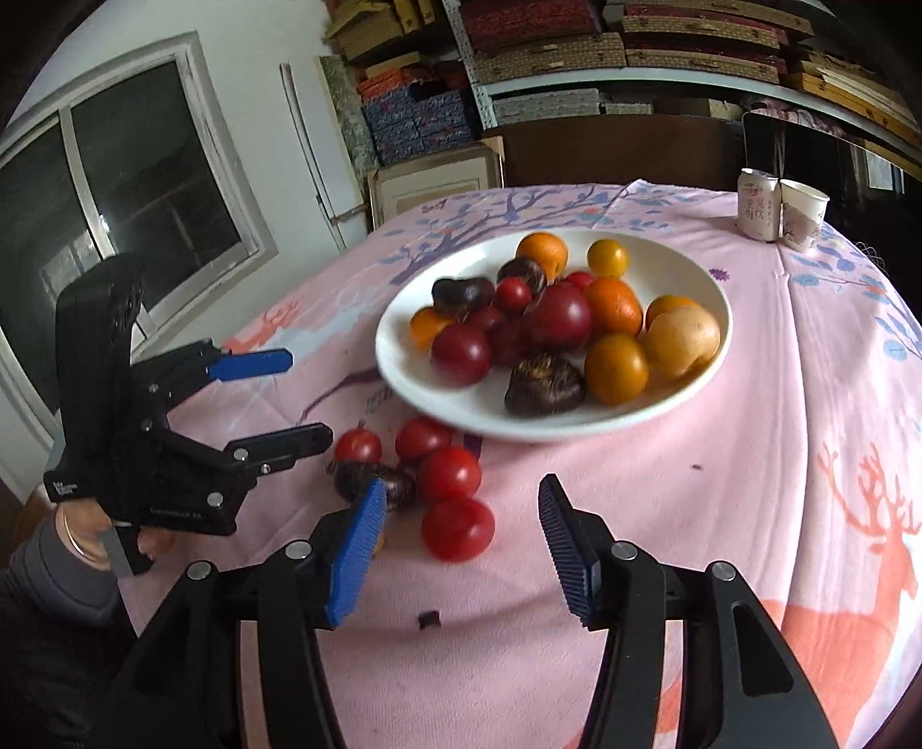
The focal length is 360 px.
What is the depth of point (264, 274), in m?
1.177
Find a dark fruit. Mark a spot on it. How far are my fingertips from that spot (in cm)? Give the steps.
Where the fingertips would meet: at (466, 491), depth ≈ 12.9 cm
Dark fruit: at (462, 360), depth ≈ 20.8 cm
Ahead = object depth - fingertip depth = 20.8 - 12.9 = 7.9 cm
Right of the fingertips ≈ -0.2 cm
Down from the fingertips ≈ -5.6 cm
Total distance = sqrt(ahead^2 + right^2 + down^2) = sqrt(7.9^2 + (-0.2)^2 + (-5.6)^2) = 9.7 cm
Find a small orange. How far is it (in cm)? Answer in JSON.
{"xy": [616, 362], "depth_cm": 17.0}
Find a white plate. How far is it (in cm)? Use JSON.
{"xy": [657, 271], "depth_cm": 25.6}
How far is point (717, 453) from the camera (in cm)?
15.1
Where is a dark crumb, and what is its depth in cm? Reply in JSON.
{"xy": [427, 620], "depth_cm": 13.3}
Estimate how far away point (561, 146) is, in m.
0.987
